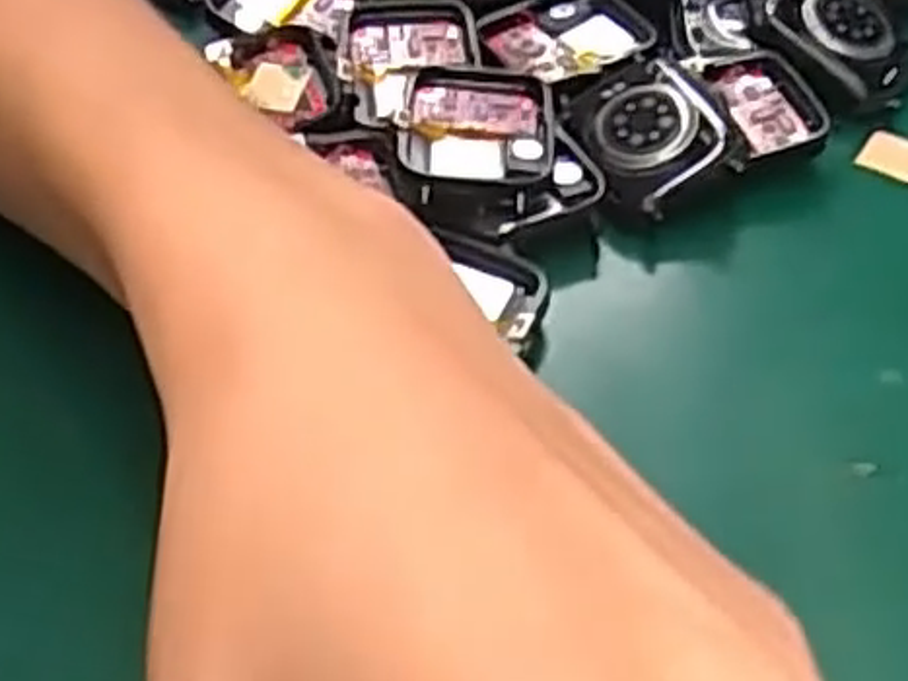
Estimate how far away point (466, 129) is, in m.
0.296
